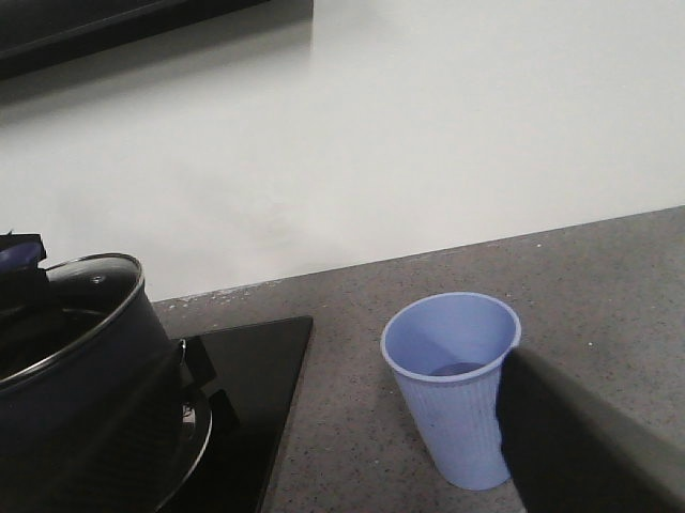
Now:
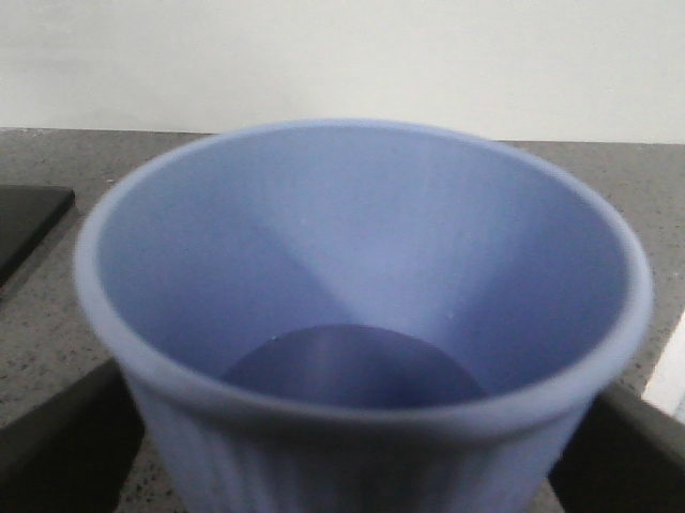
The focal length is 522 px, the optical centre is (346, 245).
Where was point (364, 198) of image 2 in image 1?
[452, 317]
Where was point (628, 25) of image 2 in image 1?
[617, 141]
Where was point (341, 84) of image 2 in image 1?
[440, 218]
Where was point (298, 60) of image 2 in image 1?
[411, 211]
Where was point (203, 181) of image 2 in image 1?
[399, 325]
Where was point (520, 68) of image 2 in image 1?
[552, 183]
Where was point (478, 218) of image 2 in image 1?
[492, 319]
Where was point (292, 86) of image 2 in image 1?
[411, 225]
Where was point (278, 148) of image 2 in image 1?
[419, 307]
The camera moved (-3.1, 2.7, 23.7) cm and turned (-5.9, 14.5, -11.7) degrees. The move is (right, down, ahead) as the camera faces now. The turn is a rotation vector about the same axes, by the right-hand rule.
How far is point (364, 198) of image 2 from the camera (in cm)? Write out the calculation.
In image 1: (452, 317)
Lens distortion: small
With the camera's turn undone = (452, 317) rotated by (5.9, -14.5, 11.7) degrees = (308, 268)
Parallax in y = 268 - 198 = 70 px
Pixels from centre = 268 - 245 = 23 px
Depth = (focal length * move down - pixels from centre * move ahead) / parallax = (522 * 2.7 - 23 * 23.7) / 70 = (1409.4 - 545.1) / 70 = 864.3 / 70 = 12.3 cm
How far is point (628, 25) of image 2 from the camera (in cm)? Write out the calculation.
In image 1: (617, 141)
Lens distortion: small
With the camera's turn undone = (617, 141) rotated by (5.9, -14.5, 11.7) degrees = (489, 137)
Parallax in x = 489 - 628 = -139 px
Pixels from centre = 489 - 346 = 143 px
Depth = (focal length * move right - pixels from centre * move ahead) / parallax = (522 * (-3.1) - 143 * 23.7) / (-139) = (-1618.2 - 3389.1) / (-139) = -5007.3 / (-139) = 36.0 cm
